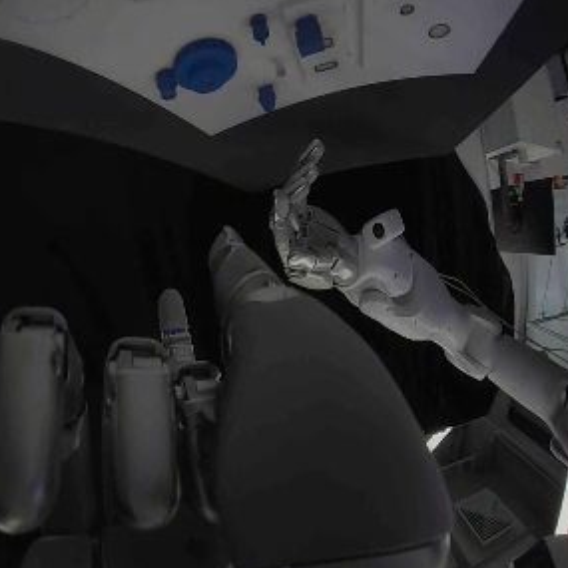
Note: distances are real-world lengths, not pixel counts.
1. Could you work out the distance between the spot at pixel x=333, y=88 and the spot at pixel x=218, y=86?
0.167 m
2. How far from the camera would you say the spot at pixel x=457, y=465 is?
2.568 m
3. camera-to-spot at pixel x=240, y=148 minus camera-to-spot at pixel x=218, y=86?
0.252 m
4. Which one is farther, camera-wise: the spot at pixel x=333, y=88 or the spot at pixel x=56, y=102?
The spot at pixel x=333, y=88
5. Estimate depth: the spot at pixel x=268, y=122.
0.423 m
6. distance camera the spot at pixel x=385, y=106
0.404 m
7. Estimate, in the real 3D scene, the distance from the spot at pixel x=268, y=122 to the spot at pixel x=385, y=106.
0.195 m
